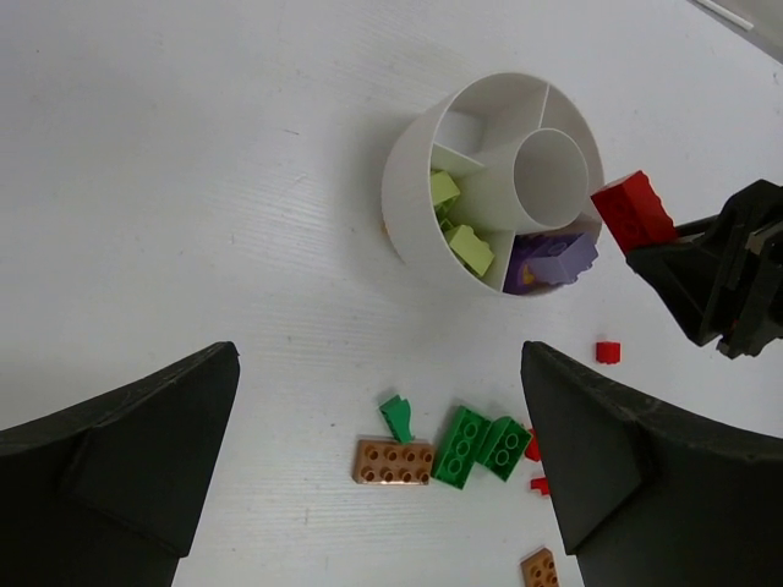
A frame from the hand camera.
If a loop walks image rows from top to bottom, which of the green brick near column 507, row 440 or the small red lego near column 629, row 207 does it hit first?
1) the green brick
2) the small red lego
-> 2
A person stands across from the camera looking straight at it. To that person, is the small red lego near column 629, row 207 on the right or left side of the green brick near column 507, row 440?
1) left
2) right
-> 1
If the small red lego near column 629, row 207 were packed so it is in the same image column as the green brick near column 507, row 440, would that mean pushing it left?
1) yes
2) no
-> 1
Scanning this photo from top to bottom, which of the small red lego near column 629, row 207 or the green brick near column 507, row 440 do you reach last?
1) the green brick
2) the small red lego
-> 1
